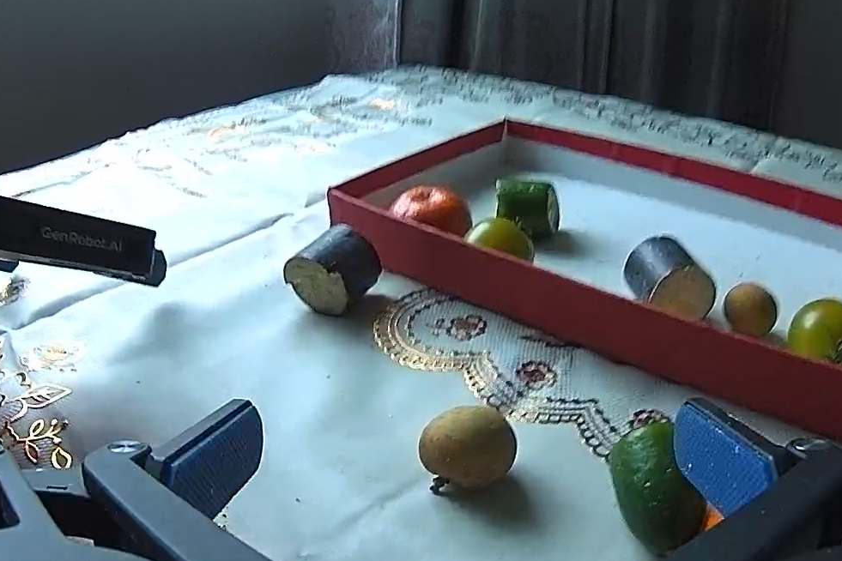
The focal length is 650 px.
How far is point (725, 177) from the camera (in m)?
0.392
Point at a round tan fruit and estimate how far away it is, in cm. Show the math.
Pixel: (467, 446)
Edges: (424, 467), (513, 430)
Span in the image = √((513 − 424)² + (467 − 430)²) = 96 px
True span ≈ 3.1 cm
Depth = focal length × true span / span in the image = 650 × 3.1 / 96 = 21.0 cm
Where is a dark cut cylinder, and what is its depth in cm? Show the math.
Pixel: (333, 268)
Edges: (300, 299), (368, 243)
Span in the image = √((368 − 300)² + (299 − 243)²) = 88 px
True span ≈ 4.1 cm
Depth = focal length × true span / span in the image = 650 × 4.1 / 88 = 30.3 cm
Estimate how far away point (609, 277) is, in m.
0.329
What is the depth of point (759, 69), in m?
1.218
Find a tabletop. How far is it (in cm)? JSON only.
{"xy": [269, 358], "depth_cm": 25.8}
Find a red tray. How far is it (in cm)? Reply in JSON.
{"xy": [657, 337], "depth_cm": 24.7}
